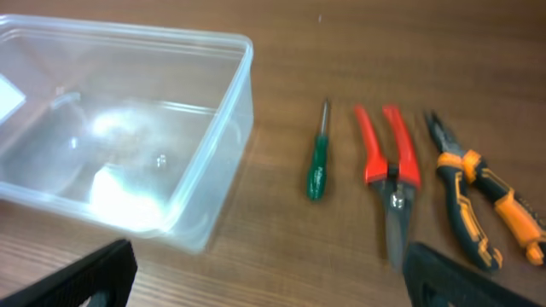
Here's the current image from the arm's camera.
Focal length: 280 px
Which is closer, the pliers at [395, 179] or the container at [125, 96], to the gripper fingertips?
The pliers.
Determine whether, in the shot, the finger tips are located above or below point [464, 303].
Above.
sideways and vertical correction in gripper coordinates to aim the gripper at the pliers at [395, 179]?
11.4cm to the right, 5.7cm down.
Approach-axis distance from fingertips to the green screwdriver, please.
16.1cm.
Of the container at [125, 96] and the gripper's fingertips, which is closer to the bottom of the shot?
The gripper's fingertips.
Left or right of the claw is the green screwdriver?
Right.
